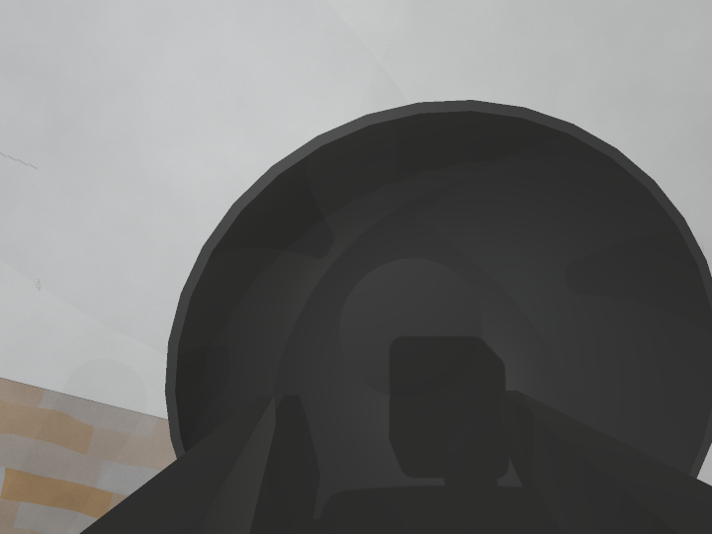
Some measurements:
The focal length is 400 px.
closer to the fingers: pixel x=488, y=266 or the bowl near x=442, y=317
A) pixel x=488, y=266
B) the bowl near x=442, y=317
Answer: B)
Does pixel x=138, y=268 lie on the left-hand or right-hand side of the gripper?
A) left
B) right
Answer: A)
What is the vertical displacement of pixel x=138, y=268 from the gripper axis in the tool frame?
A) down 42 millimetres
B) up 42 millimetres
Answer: B)
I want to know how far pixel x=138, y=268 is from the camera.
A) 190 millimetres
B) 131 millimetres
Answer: A)
